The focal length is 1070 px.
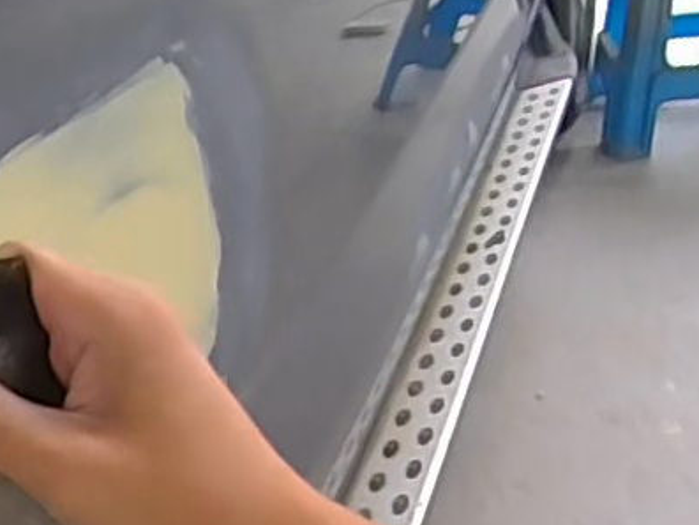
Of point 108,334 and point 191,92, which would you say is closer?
point 108,334

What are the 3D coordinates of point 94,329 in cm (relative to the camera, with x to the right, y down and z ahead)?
(-7.2, 1.9, 29.6)

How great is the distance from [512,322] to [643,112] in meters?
0.650

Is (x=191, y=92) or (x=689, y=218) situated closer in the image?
(x=191, y=92)

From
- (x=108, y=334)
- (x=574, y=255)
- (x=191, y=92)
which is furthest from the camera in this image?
(x=574, y=255)

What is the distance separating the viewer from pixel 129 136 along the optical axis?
1.378 ft

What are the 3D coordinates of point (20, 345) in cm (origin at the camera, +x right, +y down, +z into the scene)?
(-9.8, 2.5, 30.9)

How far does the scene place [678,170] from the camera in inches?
84.79

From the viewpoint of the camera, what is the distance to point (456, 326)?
121.2 cm

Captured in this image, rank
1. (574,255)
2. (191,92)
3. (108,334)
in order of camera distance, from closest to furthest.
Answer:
(108,334) → (191,92) → (574,255)

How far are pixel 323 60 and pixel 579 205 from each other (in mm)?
721

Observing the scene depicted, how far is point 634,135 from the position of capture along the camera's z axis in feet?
7.200

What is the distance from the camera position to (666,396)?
157.1 centimetres

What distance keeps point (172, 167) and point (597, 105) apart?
6.449 feet

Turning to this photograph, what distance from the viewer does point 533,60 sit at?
6.175 ft

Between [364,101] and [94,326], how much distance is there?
51.00 inches

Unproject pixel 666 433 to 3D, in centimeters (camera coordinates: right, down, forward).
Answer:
(41.1, 22.8, 149.2)

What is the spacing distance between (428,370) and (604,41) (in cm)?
145.7

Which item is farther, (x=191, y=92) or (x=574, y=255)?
(x=574, y=255)

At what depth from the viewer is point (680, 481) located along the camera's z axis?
1.415 meters

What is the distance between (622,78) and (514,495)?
1047mm

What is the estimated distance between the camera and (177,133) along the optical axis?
1.511 feet

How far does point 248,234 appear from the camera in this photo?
55.4 cm
